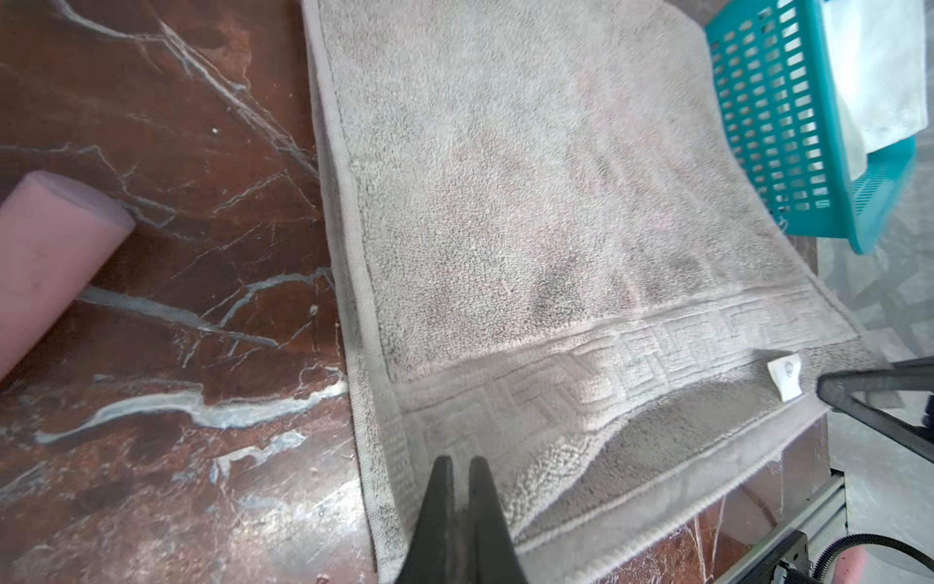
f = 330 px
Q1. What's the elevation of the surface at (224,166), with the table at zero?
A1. It's 0 millimetres up.

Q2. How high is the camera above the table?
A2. The camera is at 177 millimetres.

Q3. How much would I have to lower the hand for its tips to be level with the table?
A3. The drop is 93 millimetres.

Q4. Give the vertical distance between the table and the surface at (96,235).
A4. Its height is 29 millimetres.

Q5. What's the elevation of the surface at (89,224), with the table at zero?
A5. Its height is 31 millimetres.

